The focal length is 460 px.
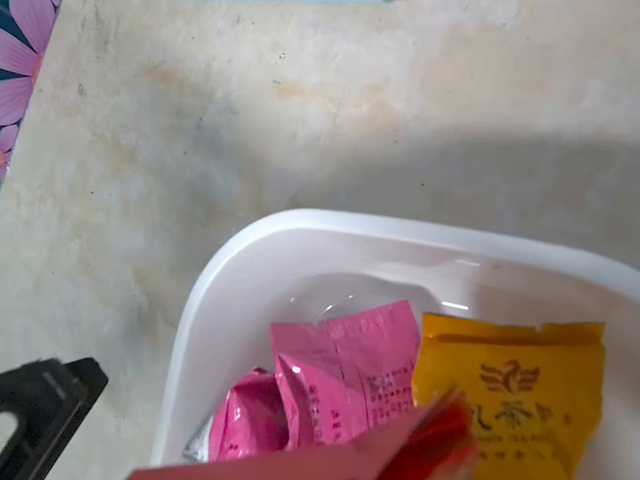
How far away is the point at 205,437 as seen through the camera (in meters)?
0.145

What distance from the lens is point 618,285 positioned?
3.80 inches

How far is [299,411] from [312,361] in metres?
0.015

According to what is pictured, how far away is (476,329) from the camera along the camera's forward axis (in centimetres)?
13.5

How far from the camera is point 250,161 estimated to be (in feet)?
0.756

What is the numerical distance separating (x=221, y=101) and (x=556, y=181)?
6.42 inches

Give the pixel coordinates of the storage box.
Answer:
[387,225]

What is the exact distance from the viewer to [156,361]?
23.9 centimetres

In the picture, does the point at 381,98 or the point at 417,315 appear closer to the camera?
the point at 417,315

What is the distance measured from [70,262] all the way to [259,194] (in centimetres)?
14.9

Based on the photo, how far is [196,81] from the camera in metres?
0.258

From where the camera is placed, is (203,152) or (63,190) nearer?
(203,152)

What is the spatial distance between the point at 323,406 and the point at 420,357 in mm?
33

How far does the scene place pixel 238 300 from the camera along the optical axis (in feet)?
0.498

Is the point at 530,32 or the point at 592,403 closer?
the point at 592,403

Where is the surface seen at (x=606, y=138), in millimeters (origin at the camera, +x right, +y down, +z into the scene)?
(94, -30, 161)

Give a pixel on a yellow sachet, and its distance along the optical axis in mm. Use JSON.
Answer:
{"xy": [516, 425], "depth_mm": 117}

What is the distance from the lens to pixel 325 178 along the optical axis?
208mm

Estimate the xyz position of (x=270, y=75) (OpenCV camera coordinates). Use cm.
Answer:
(-2.4, -7.3, 23.3)
